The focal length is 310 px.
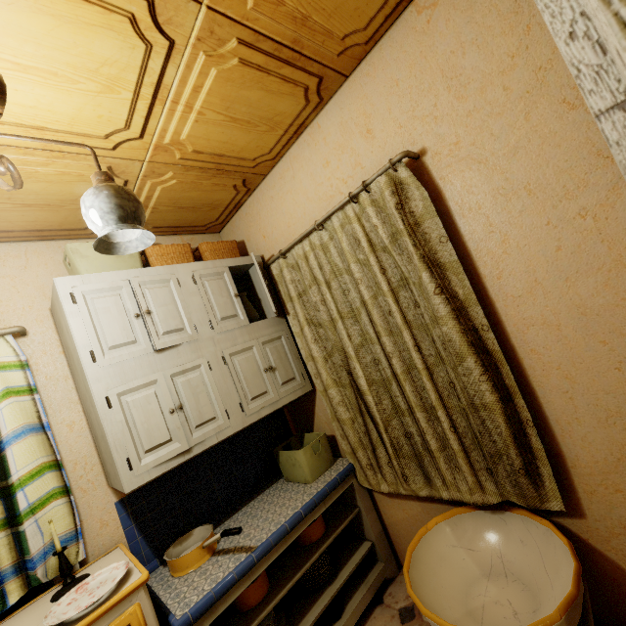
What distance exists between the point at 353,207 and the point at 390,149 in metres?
0.34

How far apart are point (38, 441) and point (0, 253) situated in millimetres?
1119

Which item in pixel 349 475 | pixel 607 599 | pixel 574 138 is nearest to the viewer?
pixel 574 138

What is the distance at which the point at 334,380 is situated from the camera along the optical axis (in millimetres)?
2141

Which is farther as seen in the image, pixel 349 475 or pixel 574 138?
pixel 349 475

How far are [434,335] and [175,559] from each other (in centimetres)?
179

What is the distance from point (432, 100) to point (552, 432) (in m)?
1.58

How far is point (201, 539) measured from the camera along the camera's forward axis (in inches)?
74.7

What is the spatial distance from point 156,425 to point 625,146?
1.96 m

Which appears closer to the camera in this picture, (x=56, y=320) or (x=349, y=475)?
(x=56, y=320)

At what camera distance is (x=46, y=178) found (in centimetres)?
154

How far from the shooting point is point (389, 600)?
198 cm

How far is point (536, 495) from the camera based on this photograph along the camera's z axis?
1.39 m

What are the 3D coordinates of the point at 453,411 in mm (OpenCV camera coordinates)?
(709, 497, 1581)

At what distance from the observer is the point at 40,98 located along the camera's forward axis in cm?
118

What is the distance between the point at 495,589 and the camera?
1.40 metres

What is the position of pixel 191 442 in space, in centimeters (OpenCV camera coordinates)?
(-66, 71, 171)

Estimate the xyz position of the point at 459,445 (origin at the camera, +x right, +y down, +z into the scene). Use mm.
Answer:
(738, 669, 1579)

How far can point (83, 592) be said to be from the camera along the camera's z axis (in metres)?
1.35

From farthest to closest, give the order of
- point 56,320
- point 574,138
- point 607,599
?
point 56,320, point 607,599, point 574,138

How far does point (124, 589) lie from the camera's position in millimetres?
1255

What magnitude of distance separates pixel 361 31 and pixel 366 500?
2693 millimetres

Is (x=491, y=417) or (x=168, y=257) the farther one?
(x=168, y=257)
